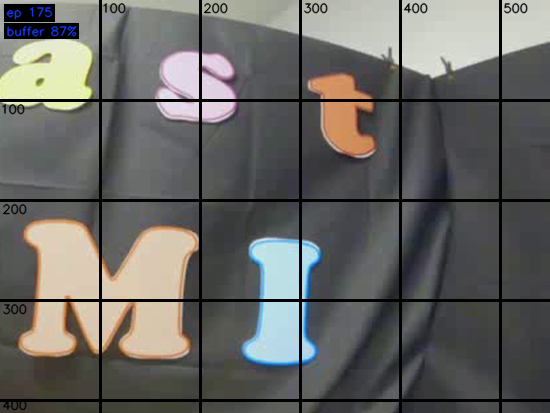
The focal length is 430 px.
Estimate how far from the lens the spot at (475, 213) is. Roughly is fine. 992 millimetres
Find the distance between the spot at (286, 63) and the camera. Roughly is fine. 1081 millimetres
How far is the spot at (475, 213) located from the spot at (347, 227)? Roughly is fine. 340 millimetres
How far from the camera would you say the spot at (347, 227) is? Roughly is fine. 980 millimetres
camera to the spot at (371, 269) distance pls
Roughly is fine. 953 millimetres
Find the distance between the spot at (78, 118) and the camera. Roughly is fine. 868 millimetres
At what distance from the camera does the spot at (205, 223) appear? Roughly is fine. 877 millimetres
